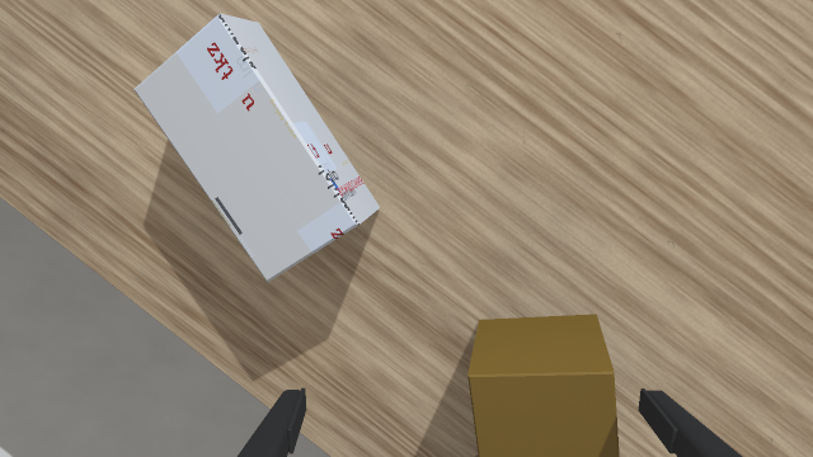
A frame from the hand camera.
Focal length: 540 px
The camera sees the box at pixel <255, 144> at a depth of 14.9 cm.
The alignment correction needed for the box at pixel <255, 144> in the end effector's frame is 5.7 cm left and 5.6 cm up.
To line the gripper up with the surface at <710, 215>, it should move 7.0 cm right and 3.7 cm up.
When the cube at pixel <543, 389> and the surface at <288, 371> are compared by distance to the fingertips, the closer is the cube at pixel <543, 389>.
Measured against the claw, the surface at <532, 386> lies right.
